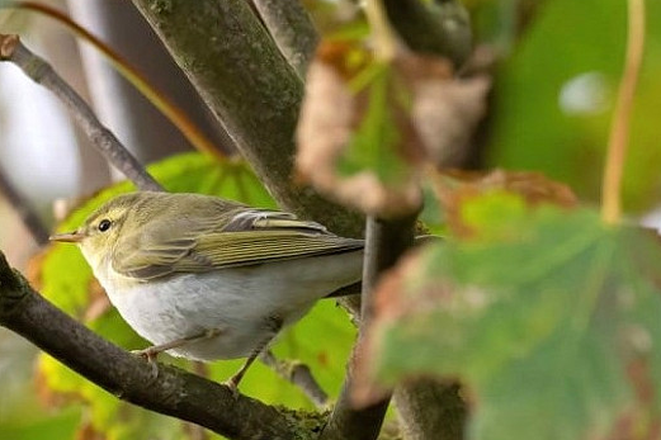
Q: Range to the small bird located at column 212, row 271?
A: 69.8 centimeters
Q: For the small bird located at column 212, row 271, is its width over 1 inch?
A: yep
